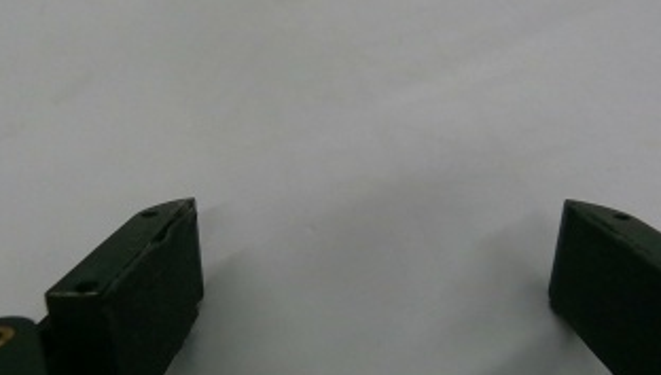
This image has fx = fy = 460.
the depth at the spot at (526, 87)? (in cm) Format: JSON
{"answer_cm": 13.5}
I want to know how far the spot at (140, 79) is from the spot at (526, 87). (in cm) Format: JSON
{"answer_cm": 11.5}
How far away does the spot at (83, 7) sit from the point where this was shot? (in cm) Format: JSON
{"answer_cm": 15.7}
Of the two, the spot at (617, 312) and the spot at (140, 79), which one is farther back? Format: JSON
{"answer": "spot at (140, 79)"}
